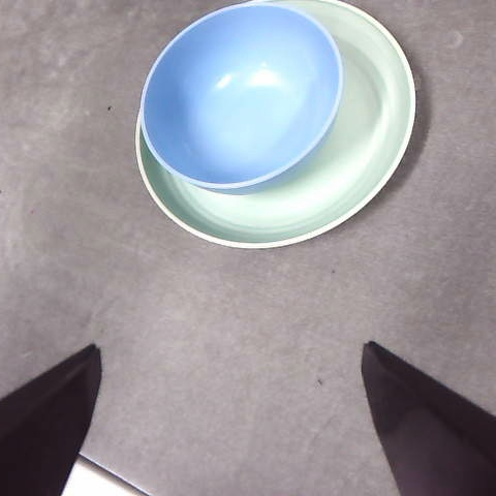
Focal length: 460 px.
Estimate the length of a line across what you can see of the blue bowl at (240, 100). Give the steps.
Physical span ≈ 14.1 cm
Edge pixels: (153, 152), (331, 38)
Span in pixels = sqrt((331 - 153)^2 + (152 - 38)^2) = 211 px
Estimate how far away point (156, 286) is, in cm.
34.7
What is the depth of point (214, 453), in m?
0.301
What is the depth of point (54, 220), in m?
0.389
